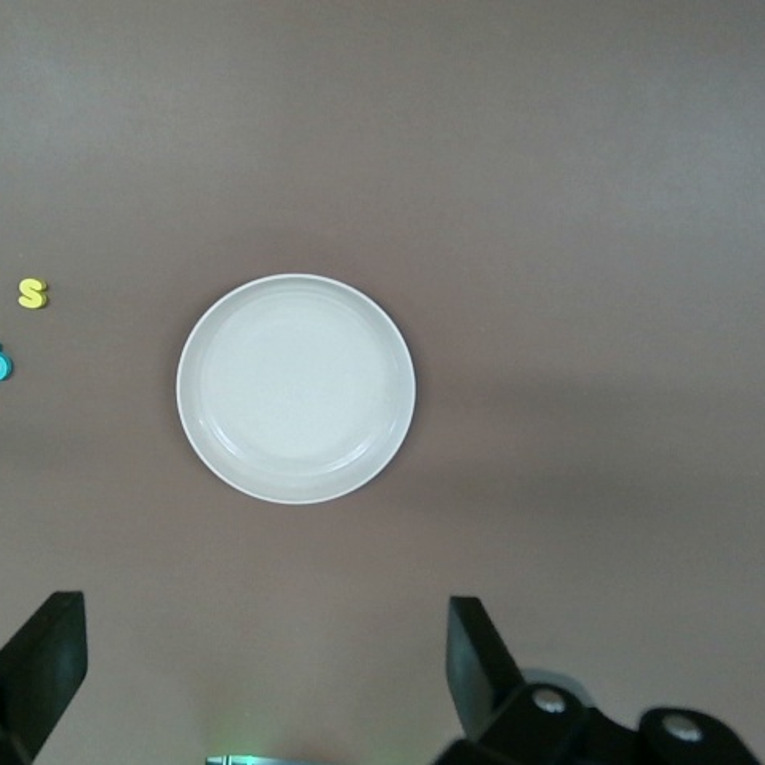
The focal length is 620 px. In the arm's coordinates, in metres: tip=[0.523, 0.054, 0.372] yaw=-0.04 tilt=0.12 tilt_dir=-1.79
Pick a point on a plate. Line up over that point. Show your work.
Plate: pixel (297, 378)
Where the gripper would land: (304, 354)
Gap right in the picture ≈ -0.006 m
Gap up in the picture ≈ -0.020 m
Picture right, in the arm's axes = (cos(yaw), sin(yaw)) = (cos(-0.04), sin(-0.04)) = (0.999, -0.040)
Picture up, in the arm's axes = (-sin(yaw), cos(yaw)) = (0.040, 0.999)
Move = gap right × picture right + gap up × picture up = -0.006 × (0.999, -0.040) + (-0.020) × (0.040, 0.999) = (-0.007, -0.020) m
Target = tip + move = (0.523, 0.054) + (-0.007, -0.020) = (0.516, 0.034) m
Distance to move = √((-0.007)² + (-0.020)²) = 0.021 m
Lined up already (within 0.02 m)? 0.021 ≥ 0.02, so no
